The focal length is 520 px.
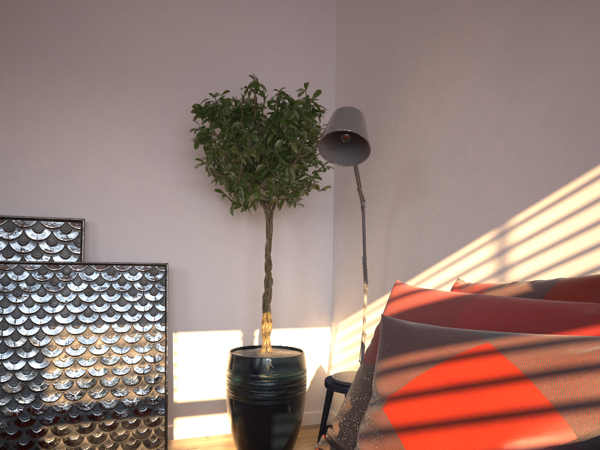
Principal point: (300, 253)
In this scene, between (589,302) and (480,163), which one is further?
(480,163)

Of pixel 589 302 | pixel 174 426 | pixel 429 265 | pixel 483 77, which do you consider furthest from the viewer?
pixel 174 426

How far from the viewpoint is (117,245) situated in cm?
289

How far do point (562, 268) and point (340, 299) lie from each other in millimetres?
1678

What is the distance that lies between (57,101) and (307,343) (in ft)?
6.58

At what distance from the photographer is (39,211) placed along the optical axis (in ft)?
9.01

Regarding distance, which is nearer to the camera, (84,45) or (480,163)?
(480,163)

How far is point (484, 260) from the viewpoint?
2.07m

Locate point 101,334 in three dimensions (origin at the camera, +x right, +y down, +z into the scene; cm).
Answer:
(-102, 41, 266)

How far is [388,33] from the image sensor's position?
2.79 m

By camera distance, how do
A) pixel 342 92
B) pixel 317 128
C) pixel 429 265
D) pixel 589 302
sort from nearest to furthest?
pixel 589 302 → pixel 429 265 → pixel 317 128 → pixel 342 92

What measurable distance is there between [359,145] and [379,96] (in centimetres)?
102

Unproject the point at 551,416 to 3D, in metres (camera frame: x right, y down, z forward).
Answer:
(0.46, 0.30, 0.94)

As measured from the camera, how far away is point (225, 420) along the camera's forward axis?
3098 millimetres

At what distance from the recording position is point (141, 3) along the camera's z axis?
2.95 meters

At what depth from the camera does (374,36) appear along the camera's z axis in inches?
116

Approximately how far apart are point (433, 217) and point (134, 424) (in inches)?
71.5

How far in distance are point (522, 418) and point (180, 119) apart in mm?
2587

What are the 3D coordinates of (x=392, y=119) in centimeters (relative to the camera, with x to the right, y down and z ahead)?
(49, -70, 273)

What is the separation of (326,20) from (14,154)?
2.06 metres

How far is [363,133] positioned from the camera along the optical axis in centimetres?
184

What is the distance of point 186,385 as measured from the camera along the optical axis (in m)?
3.02

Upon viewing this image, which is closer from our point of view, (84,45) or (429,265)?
(429,265)
